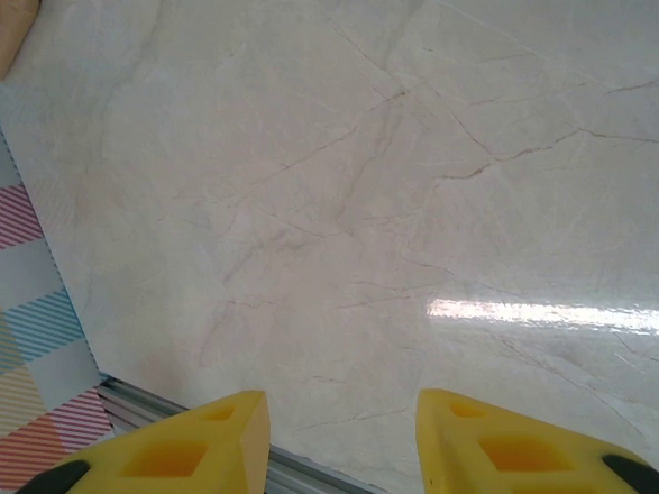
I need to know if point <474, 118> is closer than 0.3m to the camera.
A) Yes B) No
A) Yes
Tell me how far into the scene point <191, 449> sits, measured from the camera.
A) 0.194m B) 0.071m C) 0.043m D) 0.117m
B) 0.071m
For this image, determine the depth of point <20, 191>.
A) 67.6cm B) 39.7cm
A) 67.6cm
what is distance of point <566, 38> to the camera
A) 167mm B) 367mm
A) 167mm
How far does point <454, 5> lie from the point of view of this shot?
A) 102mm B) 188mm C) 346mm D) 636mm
B) 188mm
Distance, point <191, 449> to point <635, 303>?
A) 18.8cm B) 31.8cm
A) 18.8cm
